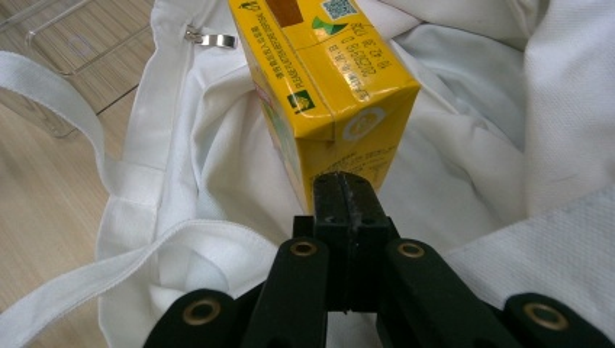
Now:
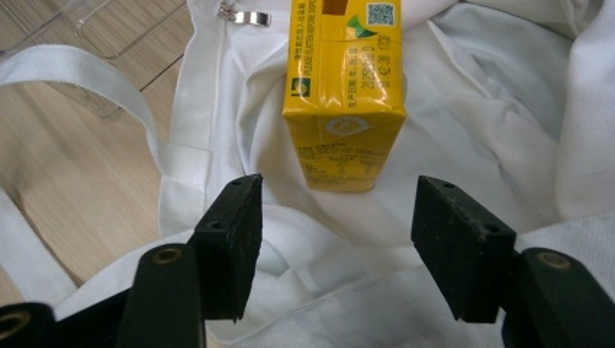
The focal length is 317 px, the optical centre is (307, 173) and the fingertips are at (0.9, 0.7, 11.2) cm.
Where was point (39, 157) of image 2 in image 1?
out of view
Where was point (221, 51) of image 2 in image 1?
[186, 71]
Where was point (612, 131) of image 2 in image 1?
[576, 130]
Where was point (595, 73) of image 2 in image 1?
[551, 72]
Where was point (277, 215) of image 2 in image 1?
[222, 231]
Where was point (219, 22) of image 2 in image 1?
[186, 45]
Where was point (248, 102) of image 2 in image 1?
[205, 116]
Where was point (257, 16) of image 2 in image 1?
[224, 39]
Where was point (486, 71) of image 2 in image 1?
[454, 92]
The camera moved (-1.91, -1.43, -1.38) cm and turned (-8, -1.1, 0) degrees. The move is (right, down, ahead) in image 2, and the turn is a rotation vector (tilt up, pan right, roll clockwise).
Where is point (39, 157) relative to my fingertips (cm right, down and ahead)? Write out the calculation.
Same point in image 1: out of view, so can't triangulate
Estimated depth ≈ 23.0 cm
Right of the camera ≈ -19.7 cm
Down from the camera ≈ -1.2 cm
Offset = (right, down, depth) - fingertips = (-19.7, -1.2, 23.0) - (0.9, 0.7, 11.2) = (-20.6, -1.9, 11.8) cm
Between the fingers? no
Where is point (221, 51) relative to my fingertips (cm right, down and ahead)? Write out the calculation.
Same point in image 1: (186, 71)
Lens distortion: small
Without the rotation = (186, 71) rotated by (8, 1.1, 0) degrees = (186, 20)
Shift in x = 186 - 221 = -35 px
Pixels from centre = 186 - 307 = -121 px
Depth = (focal length * move right - pixels from centre * move ahead) / shift = (317 * (-1.91) - (-121) * (-1.38)) / (-35) = (-605.47 - 166.98) / (-35) = -772.45 / (-35) = 22.1 cm
Right of the camera = (x - centre x) * depth / focal length = (221 - 307) * 22.1 / 317 = -6.0 cm
Down from the camera = (y - centre y) * depth / focal length = (51 - 173) * 22.1 / 317 = -8.5 cm
Offset = (right, down, depth) - fingertips = (-6.0, -8.5, 22.1) - (0.9, 0.7, 11.2) = (-6.9, -9.2, 10.9) cm
Between the fingers? no
